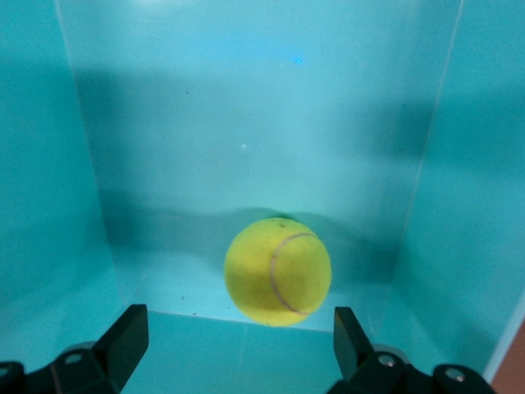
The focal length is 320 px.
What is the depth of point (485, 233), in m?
0.128
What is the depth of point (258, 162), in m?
0.198
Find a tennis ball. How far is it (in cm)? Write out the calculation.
Pixel: (277, 271)
Edges: (278, 218), (278, 325)
Size in the image = 325 - 218 = 107 px
Physical size ≈ 6.0 cm
Distance from the camera = focal length · physical size / size in the image = 320 · 6.0 / 107 = 17.9 cm
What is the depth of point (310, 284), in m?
0.170
